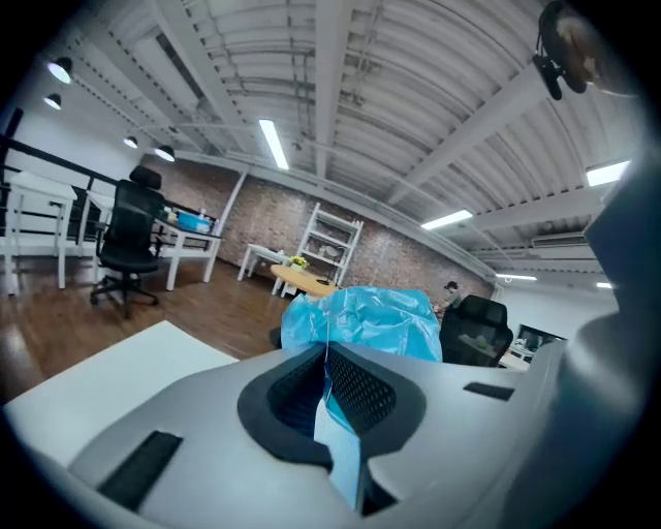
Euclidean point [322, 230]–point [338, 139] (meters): 1.94
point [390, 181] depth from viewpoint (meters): 2.85
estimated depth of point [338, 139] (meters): 2.27
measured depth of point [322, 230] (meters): 3.62
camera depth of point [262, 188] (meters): 3.56
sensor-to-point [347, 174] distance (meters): 3.21
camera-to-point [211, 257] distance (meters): 2.06
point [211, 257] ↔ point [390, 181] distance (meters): 3.54
